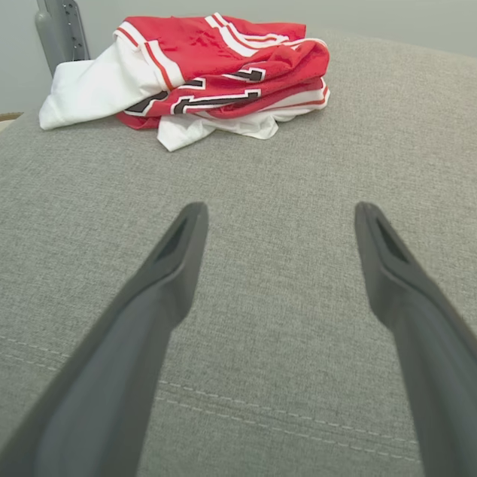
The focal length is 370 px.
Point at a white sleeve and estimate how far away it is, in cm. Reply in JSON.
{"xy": [100, 84], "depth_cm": 29.1}
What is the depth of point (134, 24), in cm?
33.5
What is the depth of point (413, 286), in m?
0.076
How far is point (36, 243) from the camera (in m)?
0.213
